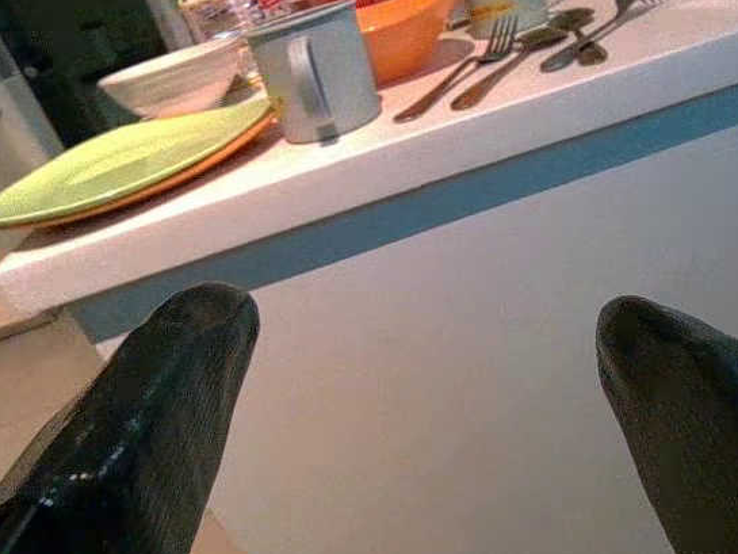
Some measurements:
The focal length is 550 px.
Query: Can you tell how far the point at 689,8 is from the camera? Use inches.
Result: Approximately 15.6 inches.
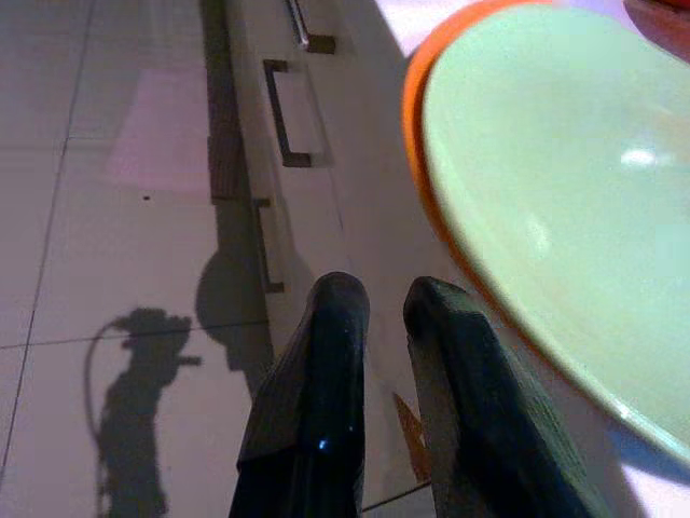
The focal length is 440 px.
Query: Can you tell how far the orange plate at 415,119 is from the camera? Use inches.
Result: Approximately 6.4 inches.
